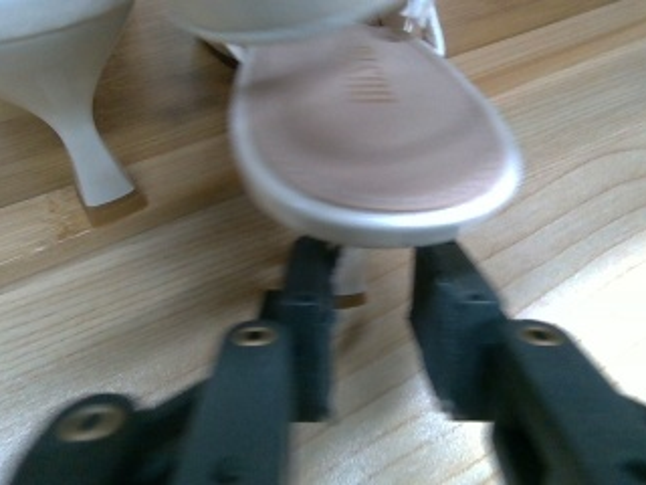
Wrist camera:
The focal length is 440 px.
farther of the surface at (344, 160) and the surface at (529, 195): The surface at (529, 195).
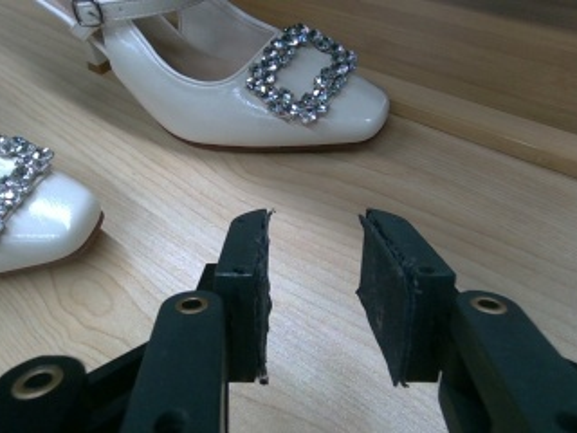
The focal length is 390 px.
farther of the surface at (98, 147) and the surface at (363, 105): The surface at (98, 147).
